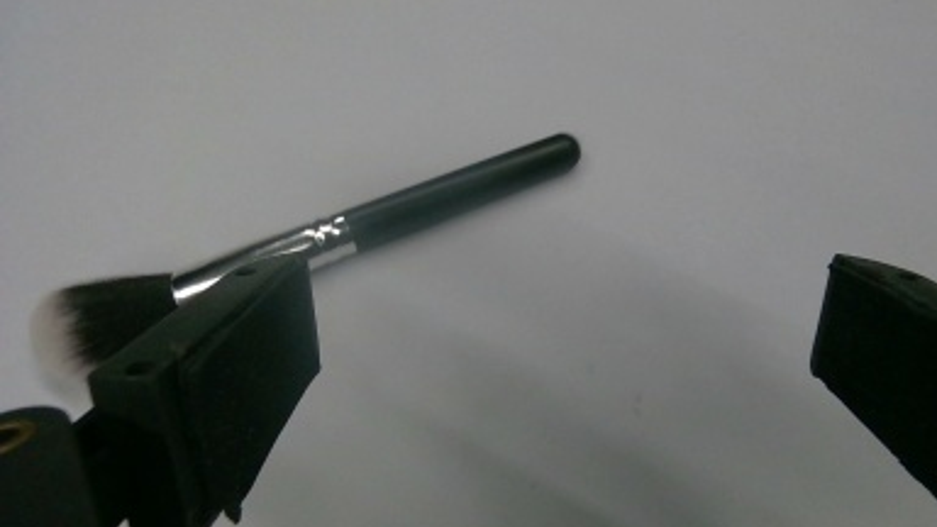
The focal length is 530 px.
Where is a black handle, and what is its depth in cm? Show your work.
Pixel: (408, 211)
Edge pixels: (353, 232), (576, 147)
Size in pixels = √((576 - 353)² + (232 - 147)²) = 239 px
Real size ≈ 7.0 cm
Distance from the camera = focal length · real size / size in pixels = 530 · 7.0 / 239 = 15.5 cm
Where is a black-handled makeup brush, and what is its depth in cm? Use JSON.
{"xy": [96, 315], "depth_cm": 12.9}
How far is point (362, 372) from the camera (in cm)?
13.6
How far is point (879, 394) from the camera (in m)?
0.079
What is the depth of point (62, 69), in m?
0.185
